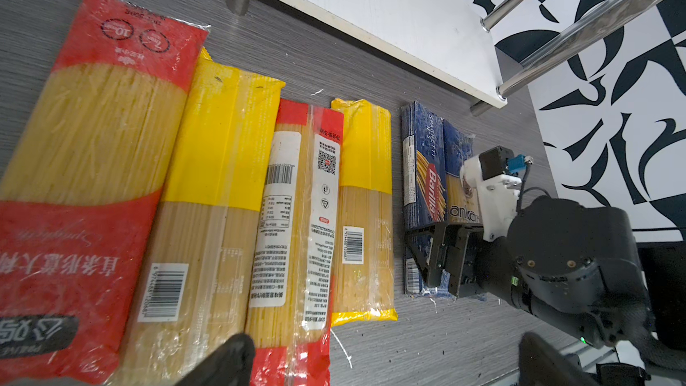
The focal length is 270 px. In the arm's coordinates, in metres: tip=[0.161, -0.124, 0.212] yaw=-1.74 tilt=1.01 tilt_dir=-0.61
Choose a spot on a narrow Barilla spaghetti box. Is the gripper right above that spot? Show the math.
Narrow Barilla spaghetti box: pixel (422, 124)
Spot straight below the gripper: (258, 335)
Error right in the picture ≈ 0.194 m
Error up in the picture ≈ 0.268 m
Picture right, in the arm's axes = (cos(yaw), sin(yaw)) = (cos(-1.74), sin(-1.74)) = (-0.168, -0.986)
Picture up, in the arm's axes = (-sin(yaw), cos(yaw)) = (0.986, -0.168)
Move = error right × picture right + error up × picture up = 0.194 × (-0.168, -0.986) + 0.268 × (0.986, -0.168) = (0.232, -0.236) m
Goal = tip + move = (0.161, -0.124) + (0.232, -0.236) = (0.393, -0.360) m
Distance to move = √(0.232² + (-0.236)²) = 0.331 m
Lined up (within 0.02 m)? 0.331 ≥ 0.02, so no
